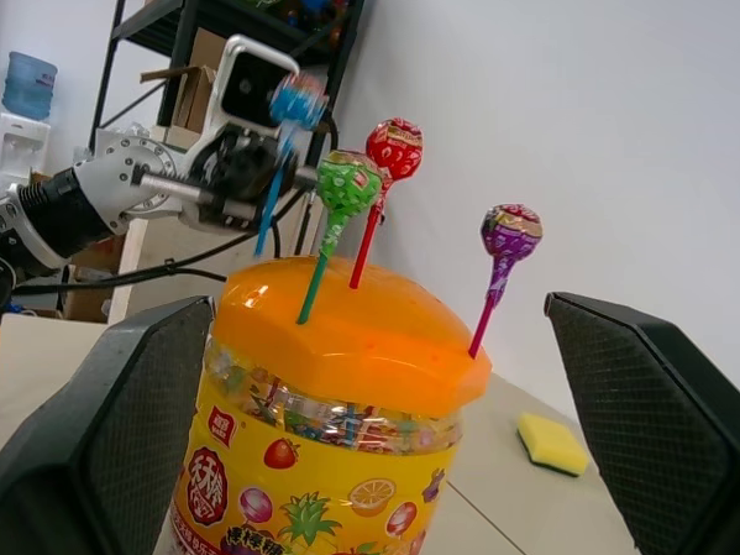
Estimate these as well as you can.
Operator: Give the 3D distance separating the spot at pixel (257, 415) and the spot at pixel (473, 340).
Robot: 0.102m
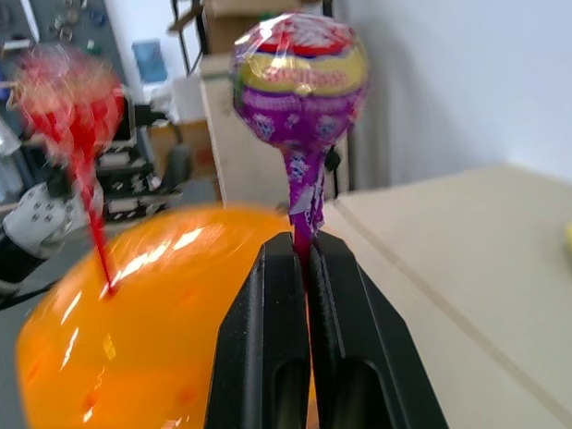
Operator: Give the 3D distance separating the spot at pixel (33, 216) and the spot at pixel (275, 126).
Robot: 0.310m
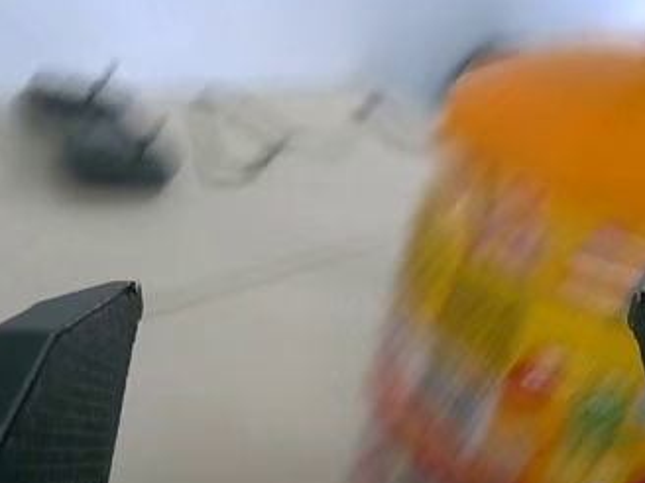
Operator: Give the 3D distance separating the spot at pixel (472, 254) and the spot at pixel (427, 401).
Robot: 0.055m
